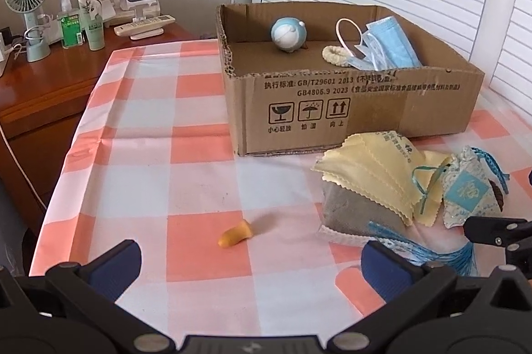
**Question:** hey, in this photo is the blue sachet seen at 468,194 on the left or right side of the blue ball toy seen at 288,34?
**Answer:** right

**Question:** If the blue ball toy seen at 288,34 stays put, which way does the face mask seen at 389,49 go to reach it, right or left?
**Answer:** left

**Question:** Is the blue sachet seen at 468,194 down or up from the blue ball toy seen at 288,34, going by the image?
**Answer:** down

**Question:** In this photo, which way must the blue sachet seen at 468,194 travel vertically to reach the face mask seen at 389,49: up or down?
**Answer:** up

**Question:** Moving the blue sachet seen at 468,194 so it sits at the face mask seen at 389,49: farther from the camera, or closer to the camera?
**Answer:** farther

